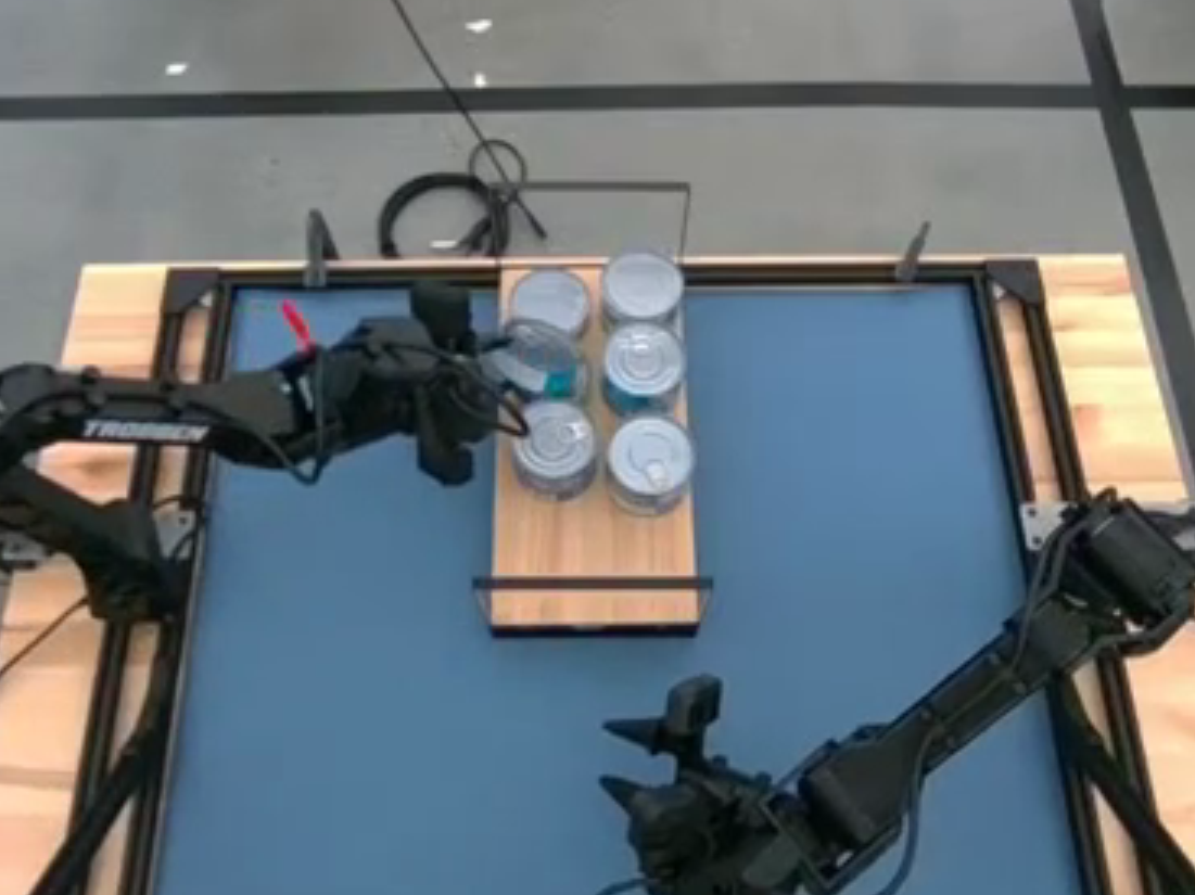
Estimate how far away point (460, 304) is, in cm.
89.8
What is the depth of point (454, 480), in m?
0.966
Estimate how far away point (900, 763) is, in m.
0.704
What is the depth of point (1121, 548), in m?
0.670
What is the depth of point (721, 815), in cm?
78.5
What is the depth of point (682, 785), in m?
0.795
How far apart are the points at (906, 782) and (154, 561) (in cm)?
64.9
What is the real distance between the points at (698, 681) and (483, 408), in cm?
28.7
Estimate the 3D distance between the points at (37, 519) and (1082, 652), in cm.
75.4
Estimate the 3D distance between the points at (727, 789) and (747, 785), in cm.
1.5
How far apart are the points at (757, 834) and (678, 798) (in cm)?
6.7
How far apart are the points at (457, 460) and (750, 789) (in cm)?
38.5
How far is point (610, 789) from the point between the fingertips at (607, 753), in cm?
2.9
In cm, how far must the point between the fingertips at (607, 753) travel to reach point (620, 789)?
3.1
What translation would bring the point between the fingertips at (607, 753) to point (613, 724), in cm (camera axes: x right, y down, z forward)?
0.5, -3.0, -1.7
